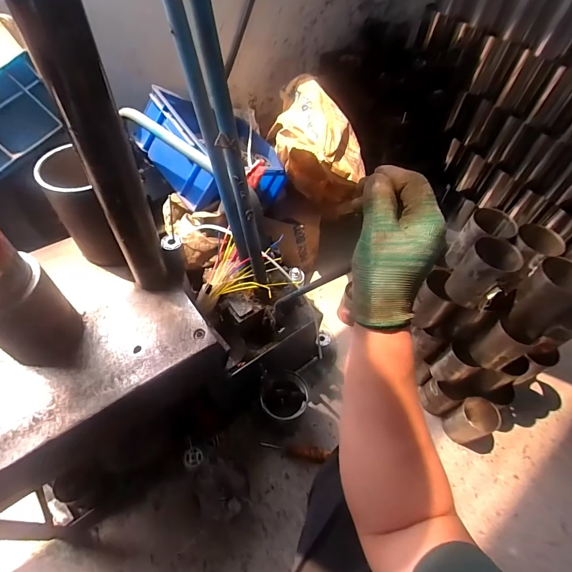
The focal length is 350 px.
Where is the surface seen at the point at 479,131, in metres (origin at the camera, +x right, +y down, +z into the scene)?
(0.705, -0.563, 1.255)

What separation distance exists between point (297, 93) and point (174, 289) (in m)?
0.793

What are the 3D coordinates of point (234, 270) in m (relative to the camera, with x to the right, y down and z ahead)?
(-0.112, -0.034, 0.747)

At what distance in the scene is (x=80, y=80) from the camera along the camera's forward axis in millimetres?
376

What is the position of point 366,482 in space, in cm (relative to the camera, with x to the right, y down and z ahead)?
(8.2, 20.2, 35.5)

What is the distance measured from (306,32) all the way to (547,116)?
0.836 meters

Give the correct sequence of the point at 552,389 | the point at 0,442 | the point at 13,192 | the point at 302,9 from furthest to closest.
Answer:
the point at 302,9, the point at 552,389, the point at 13,192, the point at 0,442

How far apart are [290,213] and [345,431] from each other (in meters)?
0.868

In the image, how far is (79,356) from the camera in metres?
0.560

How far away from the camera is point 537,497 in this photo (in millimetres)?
865

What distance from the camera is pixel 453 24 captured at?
3.858 ft

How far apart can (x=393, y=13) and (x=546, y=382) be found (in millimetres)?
1438

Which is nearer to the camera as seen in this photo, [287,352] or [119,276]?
[119,276]

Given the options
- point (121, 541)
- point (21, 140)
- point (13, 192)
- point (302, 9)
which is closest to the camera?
point (21, 140)

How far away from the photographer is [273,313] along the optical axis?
745 mm

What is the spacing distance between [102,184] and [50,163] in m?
0.190

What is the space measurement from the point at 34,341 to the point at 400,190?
547mm

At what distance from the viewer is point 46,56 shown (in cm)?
33.9

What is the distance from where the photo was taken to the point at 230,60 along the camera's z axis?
3.589 feet

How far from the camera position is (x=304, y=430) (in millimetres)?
951

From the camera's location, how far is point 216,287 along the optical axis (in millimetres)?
740

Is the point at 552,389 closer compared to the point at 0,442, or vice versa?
the point at 0,442
